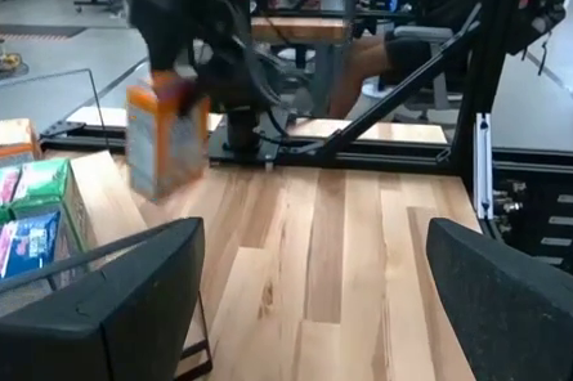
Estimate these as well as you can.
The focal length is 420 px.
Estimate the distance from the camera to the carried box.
0.398 metres
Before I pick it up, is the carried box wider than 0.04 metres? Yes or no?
Yes
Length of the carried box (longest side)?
0.125 metres
